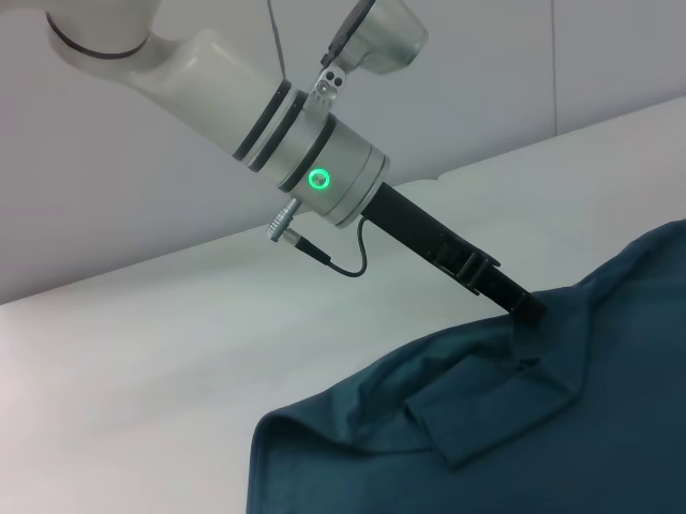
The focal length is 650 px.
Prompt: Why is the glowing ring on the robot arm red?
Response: It's actually green.

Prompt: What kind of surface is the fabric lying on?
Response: A plain white surface.

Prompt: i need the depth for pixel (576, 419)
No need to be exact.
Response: Looks like 399mm.

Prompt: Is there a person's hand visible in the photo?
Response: No, there's no hand in view.

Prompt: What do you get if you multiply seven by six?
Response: Forty-two.

